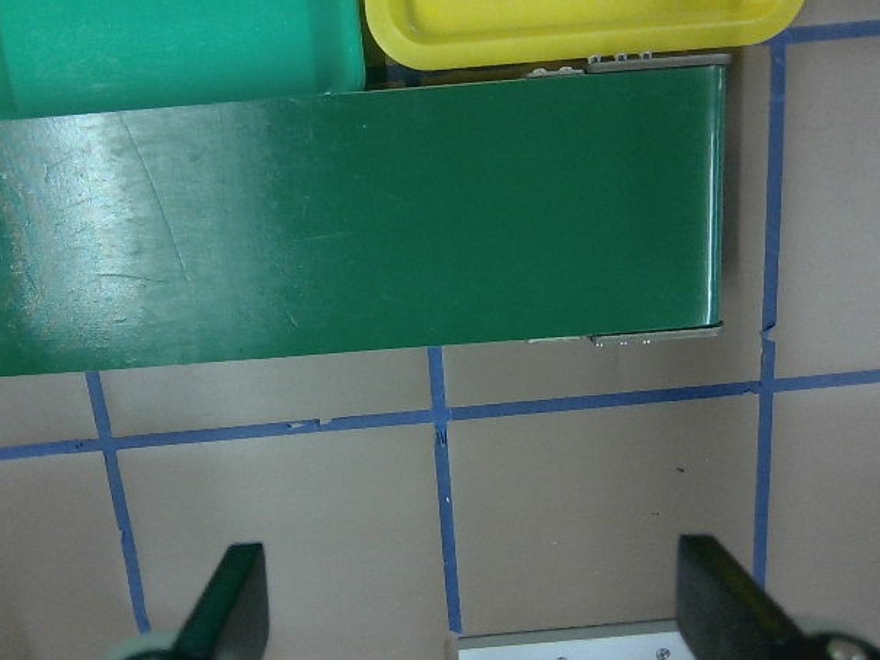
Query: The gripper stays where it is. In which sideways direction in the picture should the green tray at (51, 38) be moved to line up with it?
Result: Right.
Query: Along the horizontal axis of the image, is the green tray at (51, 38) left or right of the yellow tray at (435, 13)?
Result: Left.
